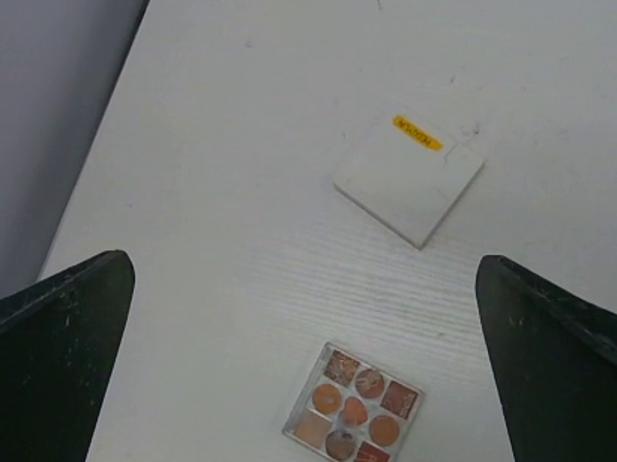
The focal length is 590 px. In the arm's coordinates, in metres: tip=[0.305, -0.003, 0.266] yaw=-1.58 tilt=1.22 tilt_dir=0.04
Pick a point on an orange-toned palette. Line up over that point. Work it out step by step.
Orange-toned palette: pixel (353, 413)
Spot straight below the gripper: (366, 350)
Offset right in the picture ≈ -0.009 m
Offset up in the picture ≈ -0.039 m
Picture right, in the arm's axes = (cos(yaw), sin(yaw)) = (cos(-1.58), sin(-1.58)) = (-0.009, -1.000)
Picture up, in the arm's axes = (-sin(yaw), cos(yaw)) = (1.000, -0.009)
Move = offset right × picture right + offset up × picture up = -0.009 × (-0.009, -1.000) + (-0.039) × (1.000, -0.009) = (-0.039, 0.009) m
Goal = tip + move = (0.305, -0.003) + (-0.039, 0.009) = (0.266, 0.006) m
Distance to move = √((-0.039)² + 0.009²) = 0.040 m
Lined up already (within 0.02 m)? 0.040 ≥ 0.02, so no
